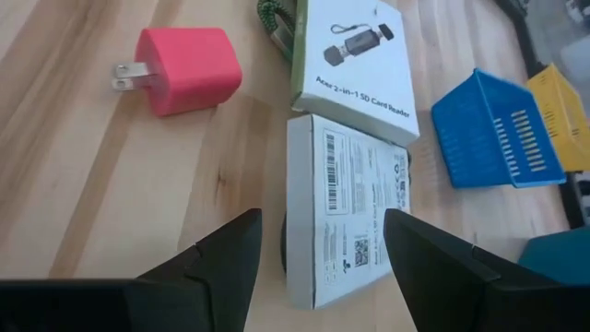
1. Camera-frame coordinates of the pink plug charger (x right, y down, z forward), in centimetres?
(-4.8, -5.0, 13.6)
